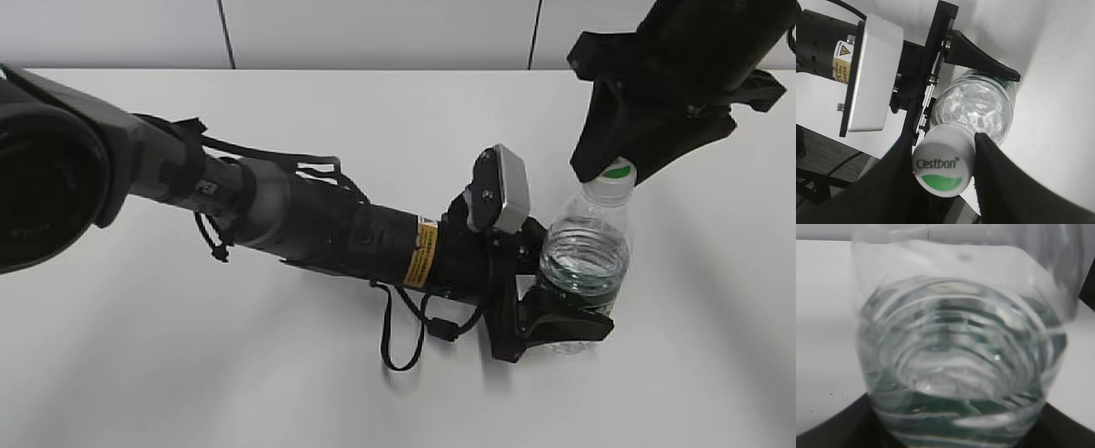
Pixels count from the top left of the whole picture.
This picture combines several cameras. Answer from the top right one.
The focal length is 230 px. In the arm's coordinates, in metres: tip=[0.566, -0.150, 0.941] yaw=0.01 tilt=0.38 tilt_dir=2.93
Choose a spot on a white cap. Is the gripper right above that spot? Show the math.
White cap: pixel (943, 166)
Spot straight below the gripper: (944, 151)
Offset right in the picture: about 0.004 m
Offset up in the picture: about 0.000 m
Picture right, in the arm's axes = (cos(yaw), sin(yaw)) = (cos(0.01), sin(0.01)) = (1.000, 0.010)
Picture up, in the arm's axes = (-sin(yaw), cos(yaw)) = (-0.010, 1.000)
Move = offset right * picture right + offset up * picture up = 0.004 * (1.000, 0.010) + 0.000 * (-0.010, 1.000) = (0.004, 0.000) m
Goal = tip + move = (0.566, -0.150) + (0.004, 0.000) = (0.570, -0.150) m
Distance to move = sqrt(0.004^2 + 0.000^2) = 0.004 m
Lined up (within 0.02 m)? 0.004 < 0.02, so yes
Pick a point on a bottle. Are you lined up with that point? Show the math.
Bottle: pixel (975, 109)
Spot straight below the gripper: (944, 151)
Offset right in the picture: about 0.005 m
Offset up in the picture: about 0.008 m
Picture right, in the arm's axes = (cos(yaw), sin(yaw)) = (cos(0.01), sin(0.01)) = (1.000, 0.010)
Picture up, in the arm's axes = (-sin(yaw), cos(yaw)) = (-0.010, 1.000)
Move = offset right * picture right + offset up * picture up = 0.005 * (1.000, 0.010) + 0.008 * (-0.010, 1.000) = (0.005, 0.008) m
Goal = tip + move = (0.566, -0.150) + (0.005, 0.008) = (0.571, -0.142) m
Distance to move = sqrt(0.005^2 + 0.008^2) = 0.009 m
Lined up (within 0.02 m)? 0.009 < 0.02, so yes
